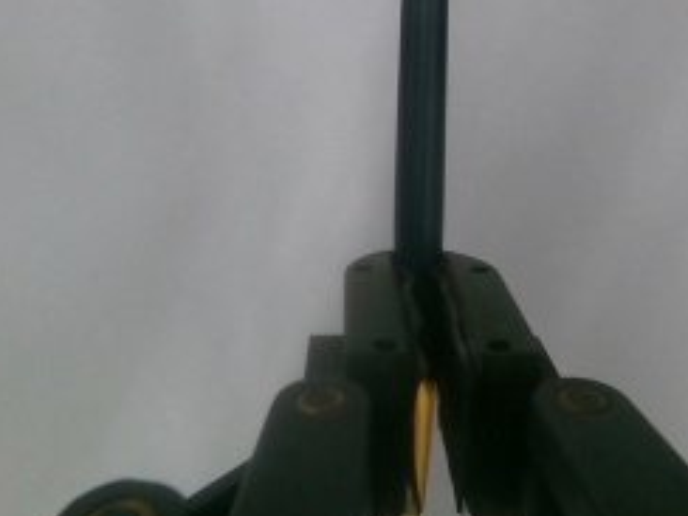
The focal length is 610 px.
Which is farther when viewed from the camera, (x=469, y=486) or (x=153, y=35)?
(x=153, y=35)

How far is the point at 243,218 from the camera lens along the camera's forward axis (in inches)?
6.21

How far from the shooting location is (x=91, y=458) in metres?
0.16

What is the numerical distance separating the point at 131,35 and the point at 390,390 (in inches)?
4.77

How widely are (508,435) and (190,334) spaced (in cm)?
10.6

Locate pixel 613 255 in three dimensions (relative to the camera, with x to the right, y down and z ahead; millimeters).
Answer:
(75, -1, 168)

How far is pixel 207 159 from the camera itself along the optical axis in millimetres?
156

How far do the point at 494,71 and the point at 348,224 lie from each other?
0.185ft

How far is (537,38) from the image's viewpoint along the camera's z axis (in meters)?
0.16

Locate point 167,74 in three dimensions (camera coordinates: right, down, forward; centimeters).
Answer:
(-4.4, -4.6, 15.4)

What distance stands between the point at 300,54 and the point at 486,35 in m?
0.05

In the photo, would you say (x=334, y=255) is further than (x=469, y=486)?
Yes

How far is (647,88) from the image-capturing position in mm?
166

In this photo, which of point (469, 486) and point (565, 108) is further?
point (565, 108)

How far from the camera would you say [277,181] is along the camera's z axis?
6.22 inches

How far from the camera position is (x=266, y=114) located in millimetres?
157

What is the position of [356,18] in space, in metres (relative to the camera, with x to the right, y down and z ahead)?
(0.003, -0.062, 0.158)

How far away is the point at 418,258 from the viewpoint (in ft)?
0.29

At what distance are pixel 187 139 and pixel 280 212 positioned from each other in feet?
0.10

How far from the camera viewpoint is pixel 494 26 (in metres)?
0.16

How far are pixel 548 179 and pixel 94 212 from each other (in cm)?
11.9
